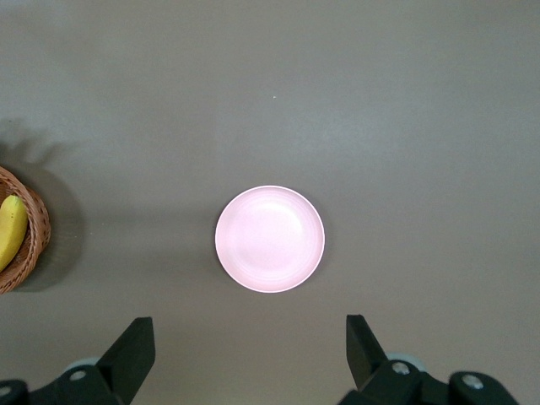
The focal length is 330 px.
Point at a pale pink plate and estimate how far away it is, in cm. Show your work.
Pixel: (268, 231)
Opposite edges: (215, 239), (324, 239)
Span in pixels = 324 − 215 = 109 px
Real span ≈ 19.7 cm
Distance = focal length × real span ÷ span in pixels = 330 × 19.7 ÷ 109 = 59.6 cm
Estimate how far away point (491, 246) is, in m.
0.61
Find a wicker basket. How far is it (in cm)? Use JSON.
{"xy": [18, 270], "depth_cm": 56.8}
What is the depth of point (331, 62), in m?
0.58
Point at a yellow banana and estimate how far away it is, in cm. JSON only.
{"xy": [13, 217], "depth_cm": 54.4}
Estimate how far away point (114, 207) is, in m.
0.61
